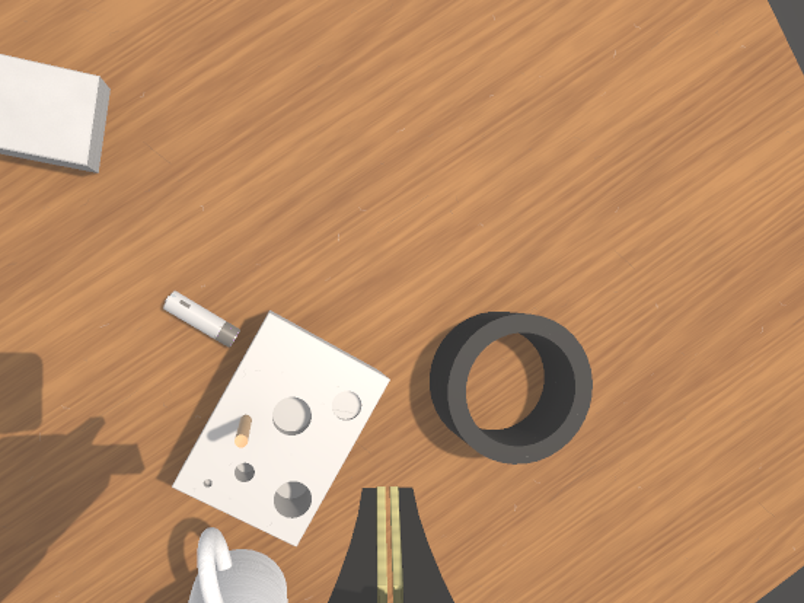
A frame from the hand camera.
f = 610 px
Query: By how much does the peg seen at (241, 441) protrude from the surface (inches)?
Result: 2.1 inches
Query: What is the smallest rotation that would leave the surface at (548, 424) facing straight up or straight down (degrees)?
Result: 90 deg
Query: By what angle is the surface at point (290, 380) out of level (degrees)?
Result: 0 deg
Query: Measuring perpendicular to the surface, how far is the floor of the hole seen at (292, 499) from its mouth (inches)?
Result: 1.4 inches
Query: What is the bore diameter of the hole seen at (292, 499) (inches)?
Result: 1.0 inches
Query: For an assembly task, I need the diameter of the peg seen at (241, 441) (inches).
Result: 0.3 inches
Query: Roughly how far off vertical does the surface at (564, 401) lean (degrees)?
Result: 0 deg
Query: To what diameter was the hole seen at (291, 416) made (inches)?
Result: 1.0 inches
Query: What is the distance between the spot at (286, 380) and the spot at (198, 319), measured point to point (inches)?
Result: 2.9 inches
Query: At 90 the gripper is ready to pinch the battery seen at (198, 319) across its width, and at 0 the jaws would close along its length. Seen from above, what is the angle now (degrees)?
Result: 33 deg
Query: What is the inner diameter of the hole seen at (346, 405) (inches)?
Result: 0.7 inches
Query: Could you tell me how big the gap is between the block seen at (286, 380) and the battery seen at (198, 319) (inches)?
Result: 0.4 inches
